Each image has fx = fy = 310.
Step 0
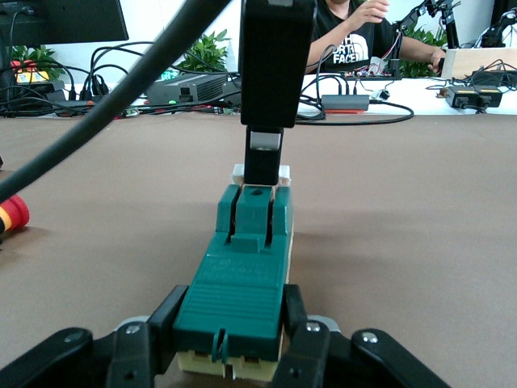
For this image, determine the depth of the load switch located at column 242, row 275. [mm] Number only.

150

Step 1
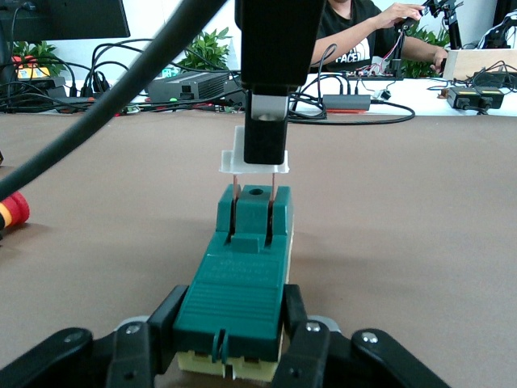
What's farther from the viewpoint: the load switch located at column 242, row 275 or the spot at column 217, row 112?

spot at column 217, row 112

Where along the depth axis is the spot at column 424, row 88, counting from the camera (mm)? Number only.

907

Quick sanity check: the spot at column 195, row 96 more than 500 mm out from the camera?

Yes

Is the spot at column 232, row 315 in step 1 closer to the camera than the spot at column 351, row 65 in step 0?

Yes

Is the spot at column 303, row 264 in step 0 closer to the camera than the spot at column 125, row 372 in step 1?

No

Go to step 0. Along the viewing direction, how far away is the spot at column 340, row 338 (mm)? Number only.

118

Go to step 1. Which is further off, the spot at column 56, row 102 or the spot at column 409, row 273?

spot at column 56, row 102

